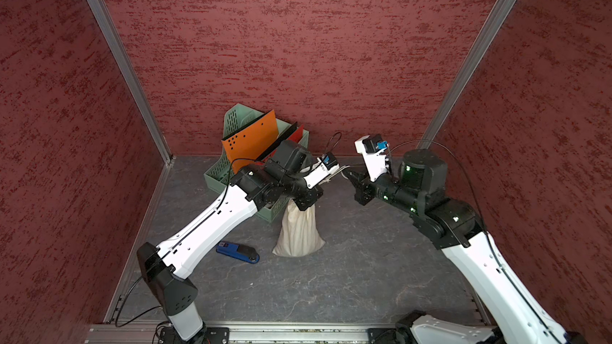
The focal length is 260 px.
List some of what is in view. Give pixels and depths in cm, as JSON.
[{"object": "blue black stapler", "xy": [248, 254], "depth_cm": 92.4}]
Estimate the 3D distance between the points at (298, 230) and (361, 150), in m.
0.340
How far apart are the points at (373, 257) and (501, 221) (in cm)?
39.8
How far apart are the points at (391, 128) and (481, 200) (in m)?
0.444
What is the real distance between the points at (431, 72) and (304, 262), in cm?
82.6
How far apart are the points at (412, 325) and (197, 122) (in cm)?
103.1
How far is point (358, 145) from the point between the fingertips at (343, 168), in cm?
10.4
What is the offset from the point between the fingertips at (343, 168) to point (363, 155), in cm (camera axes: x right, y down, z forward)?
1.7, -2.0, -10.3
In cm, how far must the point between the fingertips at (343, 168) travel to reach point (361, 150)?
11.1
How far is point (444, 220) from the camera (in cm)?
42.8
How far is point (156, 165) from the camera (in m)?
1.197
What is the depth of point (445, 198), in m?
0.481
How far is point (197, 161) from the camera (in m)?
1.219
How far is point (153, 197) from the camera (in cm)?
114.4
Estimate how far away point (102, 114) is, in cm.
81.8
